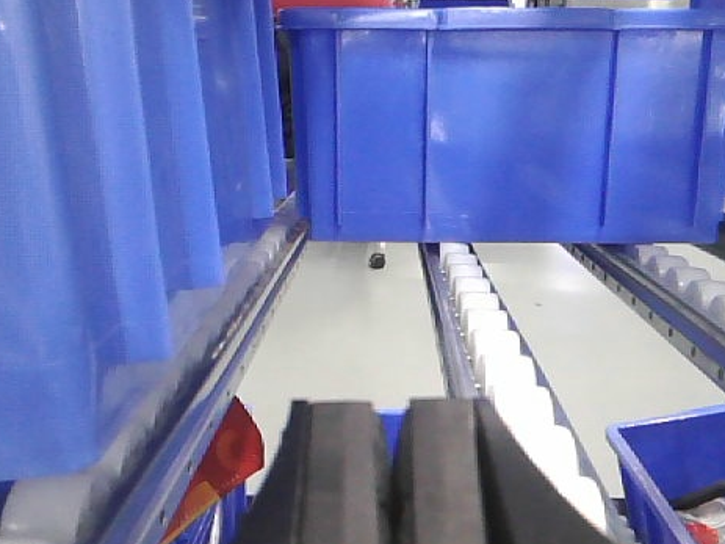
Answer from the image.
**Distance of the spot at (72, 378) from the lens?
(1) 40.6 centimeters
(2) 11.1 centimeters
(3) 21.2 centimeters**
3

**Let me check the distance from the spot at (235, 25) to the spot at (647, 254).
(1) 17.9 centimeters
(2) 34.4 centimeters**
2

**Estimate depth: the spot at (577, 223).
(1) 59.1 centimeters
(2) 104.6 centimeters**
1

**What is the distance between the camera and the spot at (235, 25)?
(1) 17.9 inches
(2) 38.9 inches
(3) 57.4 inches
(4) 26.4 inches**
1

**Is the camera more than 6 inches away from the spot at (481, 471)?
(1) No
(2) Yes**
1

